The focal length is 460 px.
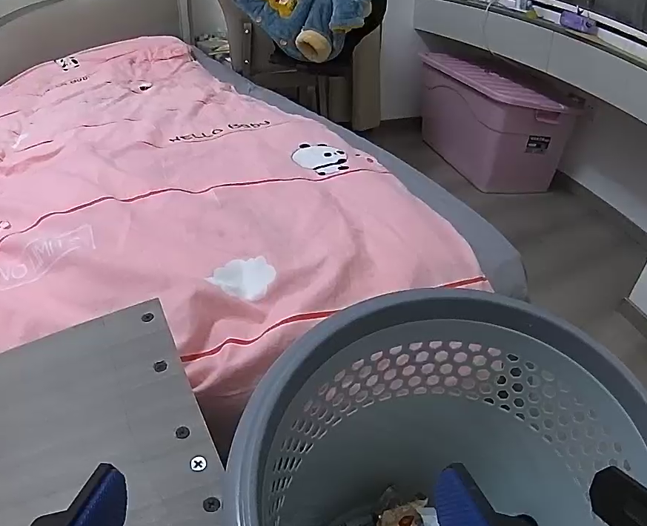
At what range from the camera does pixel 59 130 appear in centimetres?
87.0

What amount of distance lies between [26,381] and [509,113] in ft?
5.723

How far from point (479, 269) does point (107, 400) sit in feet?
1.519

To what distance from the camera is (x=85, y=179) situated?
21.29 inches

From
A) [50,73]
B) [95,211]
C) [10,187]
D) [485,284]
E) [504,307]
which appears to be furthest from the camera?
[50,73]

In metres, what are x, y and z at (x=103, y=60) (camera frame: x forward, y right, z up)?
(1.463, -0.784, 0.808)

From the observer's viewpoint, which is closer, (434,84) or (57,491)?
(57,491)

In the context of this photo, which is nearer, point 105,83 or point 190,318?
point 190,318

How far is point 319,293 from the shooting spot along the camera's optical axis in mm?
450

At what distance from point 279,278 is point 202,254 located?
0.086m

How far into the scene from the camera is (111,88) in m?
1.145

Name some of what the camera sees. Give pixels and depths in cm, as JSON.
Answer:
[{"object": "pink duvet", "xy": [94, 205], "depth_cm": 49.3}, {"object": "white crumpled tissue", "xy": [242, 279], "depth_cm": 45.4}, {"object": "grey perforated basket", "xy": [465, 308], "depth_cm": 28.1}]

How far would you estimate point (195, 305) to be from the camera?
1.360ft

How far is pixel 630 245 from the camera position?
1.659 m

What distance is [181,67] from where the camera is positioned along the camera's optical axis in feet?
4.487

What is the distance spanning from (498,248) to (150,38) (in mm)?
1708

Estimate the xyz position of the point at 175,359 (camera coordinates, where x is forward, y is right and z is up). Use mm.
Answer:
(265, -91, -57)

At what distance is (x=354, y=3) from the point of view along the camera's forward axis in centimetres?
128.1
